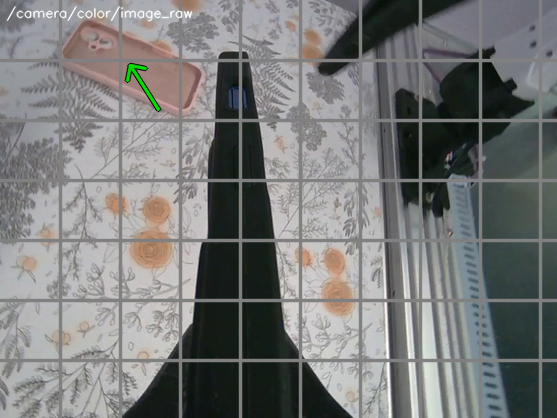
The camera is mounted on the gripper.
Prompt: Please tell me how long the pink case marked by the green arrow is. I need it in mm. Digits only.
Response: 156

